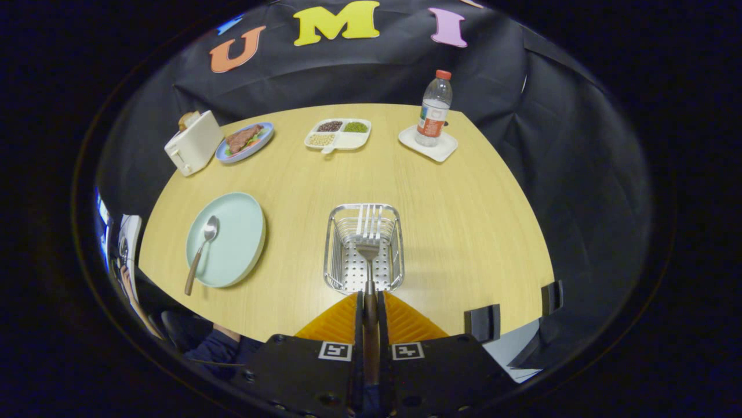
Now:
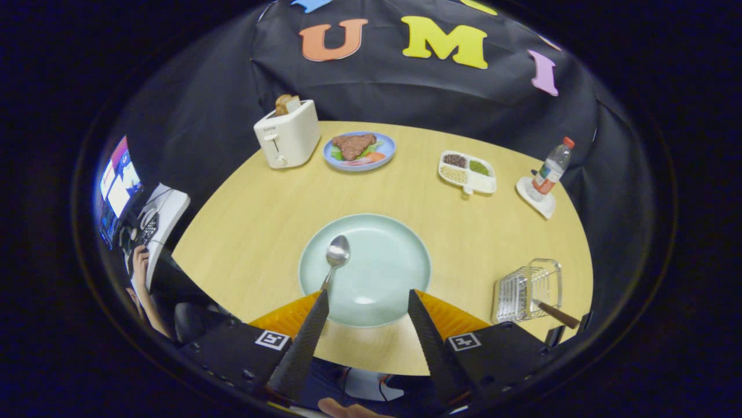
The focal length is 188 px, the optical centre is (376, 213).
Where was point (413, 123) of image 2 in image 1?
[311, 104]
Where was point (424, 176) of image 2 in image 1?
[293, 149]
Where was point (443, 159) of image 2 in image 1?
[316, 128]
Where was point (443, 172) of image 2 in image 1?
[310, 140]
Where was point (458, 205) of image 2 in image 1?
[319, 167]
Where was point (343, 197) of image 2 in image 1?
[225, 184]
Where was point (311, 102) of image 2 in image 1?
[208, 112]
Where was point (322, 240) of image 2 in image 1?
[201, 223]
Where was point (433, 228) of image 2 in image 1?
[286, 194]
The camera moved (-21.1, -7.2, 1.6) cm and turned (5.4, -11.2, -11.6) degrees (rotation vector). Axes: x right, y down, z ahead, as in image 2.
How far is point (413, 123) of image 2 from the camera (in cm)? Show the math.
Match in image 1: (311, 104)
Lens distortion: too large to triangulate
Depth by eye ≈ 74.5 cm
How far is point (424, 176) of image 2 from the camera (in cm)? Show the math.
Match in image 1: (293, 149)
Lens distortion: too large to triangulate
Depth by eye ≈ 45.9 cm
